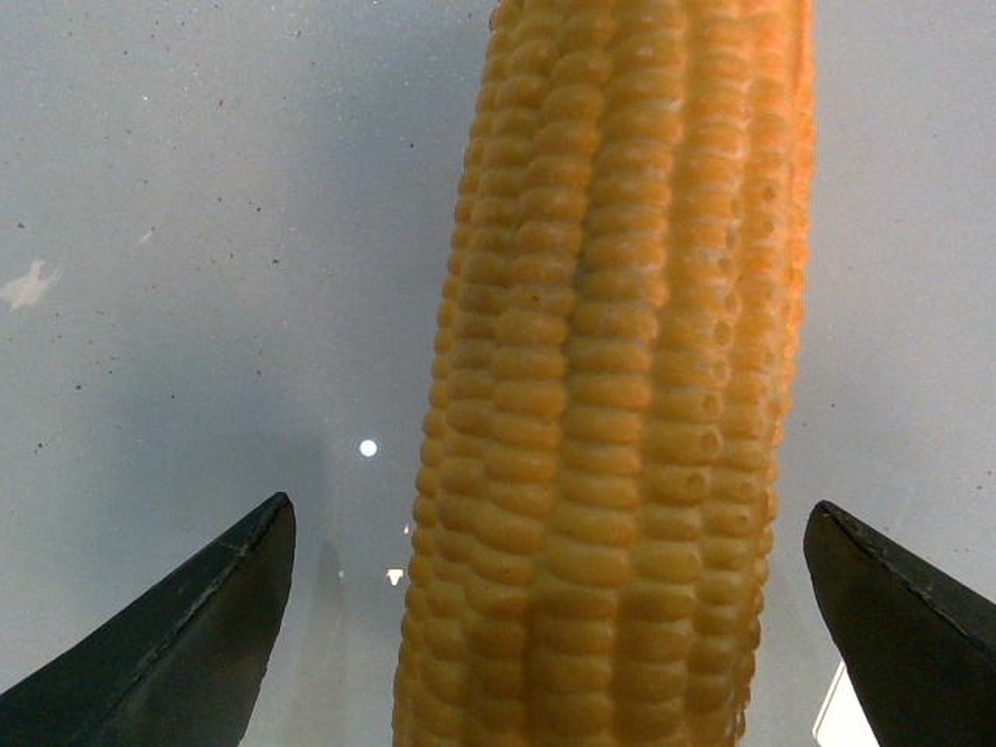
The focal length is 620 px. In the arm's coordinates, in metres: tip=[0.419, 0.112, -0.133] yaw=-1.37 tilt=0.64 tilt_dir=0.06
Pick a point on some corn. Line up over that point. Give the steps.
Corn: pixel (624, 391)
Spot straight below the gripper: (546, 519)
Offset right in the picture ≈ 0.001 m
Offset up in the picture ≈ 0.017 m
Picture right, in the arm's axes = (cos(yaw), sin(yaw)) = (cos(-1.37), sin(-1.37)) = (0.199, -0.980)
Picture up, in the arm's axes = (-sin(yaw), cos(yaw)) = (0.980, 0.199)
Move = offset right × picture right + offset up × picture up = 0.001 × (0.199, -0.980) + 0.017 × (0.980, 0.199) = (0.017, 0.002) m
Goal = tip + move = (0.419, 0.112) + (0.017, 0.002) = (0.436, 0.114) m
Length of the move = √(0.017² + 0.002²) = 0.017 m
Lined up before moving (within 0.02 m)? 0.017 < 0.02, so yes
